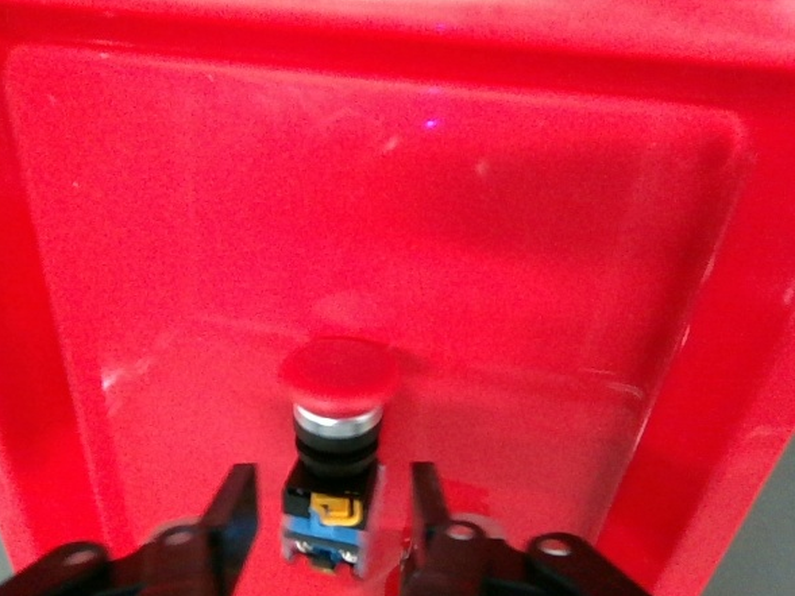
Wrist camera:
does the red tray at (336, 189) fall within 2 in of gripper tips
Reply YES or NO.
NO
